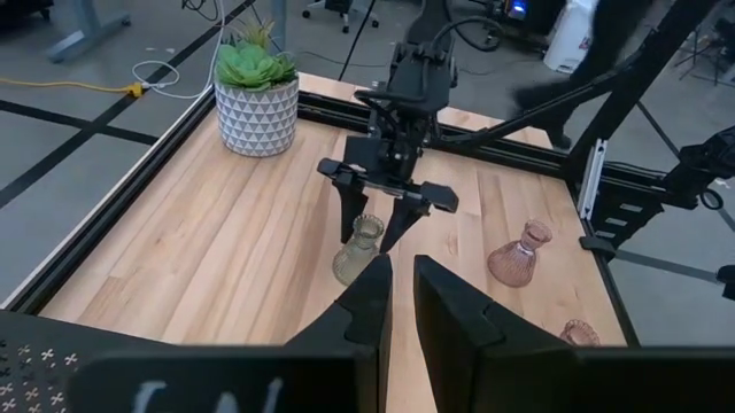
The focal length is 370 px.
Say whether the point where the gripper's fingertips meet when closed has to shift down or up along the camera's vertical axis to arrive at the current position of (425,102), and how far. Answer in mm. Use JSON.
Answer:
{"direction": "up", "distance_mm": 130}

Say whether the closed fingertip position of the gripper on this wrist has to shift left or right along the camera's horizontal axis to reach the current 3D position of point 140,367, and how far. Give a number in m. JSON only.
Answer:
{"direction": "left", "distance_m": 0.032}

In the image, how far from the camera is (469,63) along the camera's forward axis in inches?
128.10

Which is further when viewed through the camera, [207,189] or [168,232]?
[207,189]

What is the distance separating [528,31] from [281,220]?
4003 millimetres

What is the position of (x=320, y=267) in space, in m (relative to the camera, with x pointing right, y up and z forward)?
(-0.067, -0.079, 0.509)

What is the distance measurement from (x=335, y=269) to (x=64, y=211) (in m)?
1.533

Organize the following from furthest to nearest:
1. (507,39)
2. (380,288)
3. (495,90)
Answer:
(507,39) → (495,90) → (380,288)

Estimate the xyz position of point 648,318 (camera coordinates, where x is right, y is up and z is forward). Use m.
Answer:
(1.236, -0.483, 1.636)

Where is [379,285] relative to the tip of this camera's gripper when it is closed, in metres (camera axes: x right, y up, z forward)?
(-0.008, 0.002, -0.026)

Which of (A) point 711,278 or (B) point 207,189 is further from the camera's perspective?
(A) point 711,278

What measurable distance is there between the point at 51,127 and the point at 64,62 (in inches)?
26.33

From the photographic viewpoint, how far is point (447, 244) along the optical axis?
581 mm

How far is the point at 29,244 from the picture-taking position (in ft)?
4.439

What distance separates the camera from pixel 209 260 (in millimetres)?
483

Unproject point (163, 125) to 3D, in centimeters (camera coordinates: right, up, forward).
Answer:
(-109.9, 44.9, 196.4)

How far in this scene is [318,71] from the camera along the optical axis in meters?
2.690

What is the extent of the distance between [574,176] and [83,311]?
0.831 m

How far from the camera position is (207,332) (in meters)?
0.419

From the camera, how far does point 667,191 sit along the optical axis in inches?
30.37

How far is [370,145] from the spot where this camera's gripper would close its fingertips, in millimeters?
312

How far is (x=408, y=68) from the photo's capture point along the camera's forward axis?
0.388 m

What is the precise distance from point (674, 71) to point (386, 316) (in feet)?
16.925

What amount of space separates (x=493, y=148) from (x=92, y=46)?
2.765 metres

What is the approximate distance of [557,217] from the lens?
682 mm

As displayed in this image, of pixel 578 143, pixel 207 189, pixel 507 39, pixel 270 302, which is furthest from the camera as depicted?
pixel 507 39

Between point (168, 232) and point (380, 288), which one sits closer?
point (380, 288)
